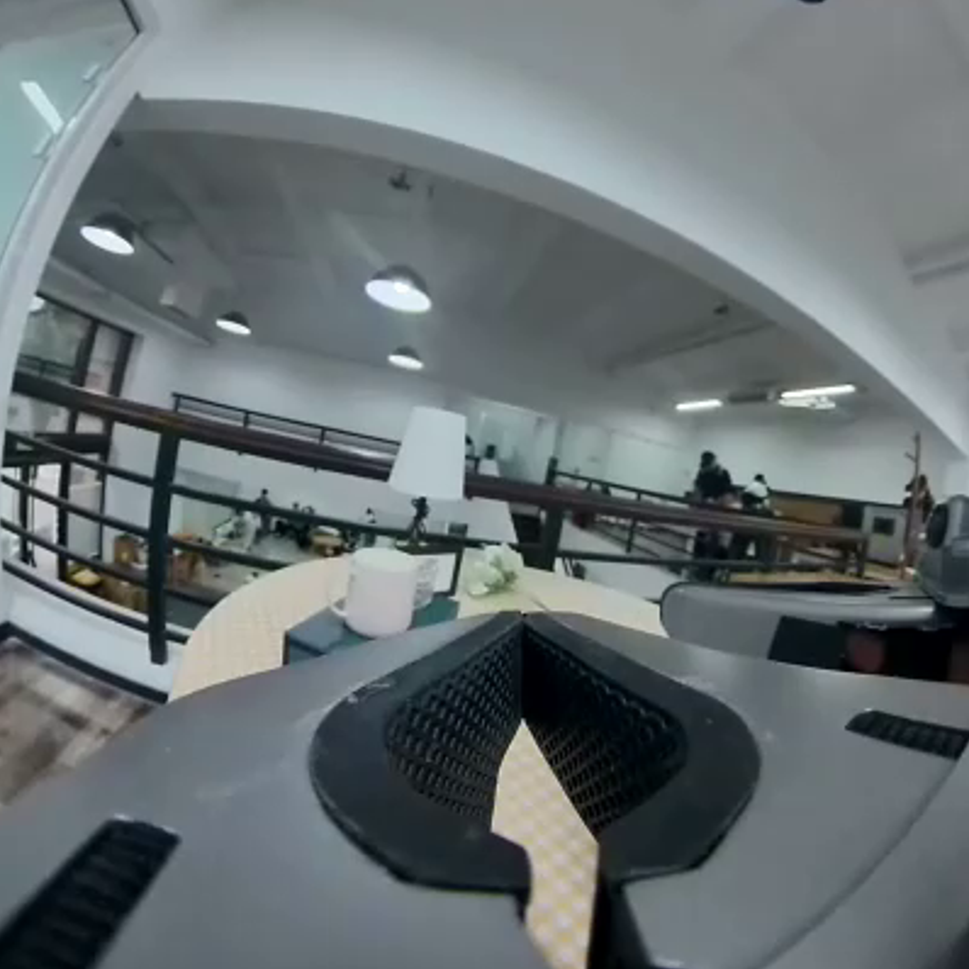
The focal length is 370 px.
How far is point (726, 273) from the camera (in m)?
1.542
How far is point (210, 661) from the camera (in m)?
0.319
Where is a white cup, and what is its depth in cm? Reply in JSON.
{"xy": [383, 585], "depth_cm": 39.5}
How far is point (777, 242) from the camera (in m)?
1.584
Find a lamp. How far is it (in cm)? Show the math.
Pixel: (432, 463)
Endpoints: (390, 473), (463, 473)
Size in pixels = 463 - 390 = 73 px
Physical size ≈ 14.3 cm
Depth = focal length * physical size / size in pixels = 370 * 14.3 / 73 = 72.5 cm
